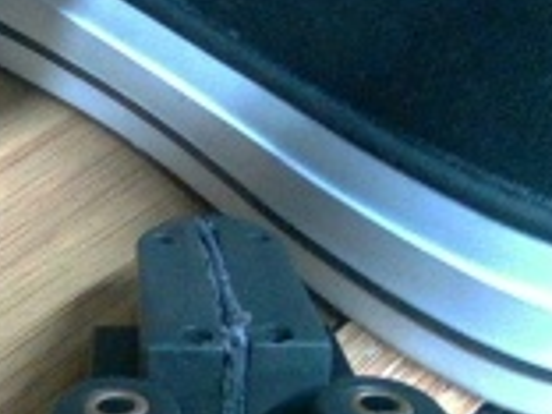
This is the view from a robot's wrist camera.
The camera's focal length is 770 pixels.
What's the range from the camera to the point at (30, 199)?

Estimated at 0.122 metres.

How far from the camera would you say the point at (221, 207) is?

About 0.121 metres.

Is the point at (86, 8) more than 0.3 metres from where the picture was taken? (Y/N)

N

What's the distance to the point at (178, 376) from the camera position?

Looks like 0.076 metres.

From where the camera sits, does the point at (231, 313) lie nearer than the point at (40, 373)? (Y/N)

Y

